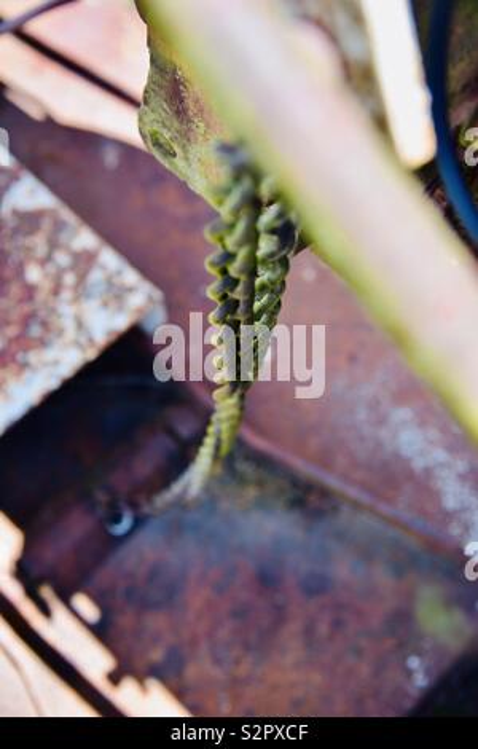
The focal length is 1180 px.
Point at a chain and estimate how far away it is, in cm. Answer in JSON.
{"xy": [239, 305], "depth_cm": 62.6}
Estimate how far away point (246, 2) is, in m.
0.481
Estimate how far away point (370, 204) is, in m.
0.481
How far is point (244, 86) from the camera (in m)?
0.476
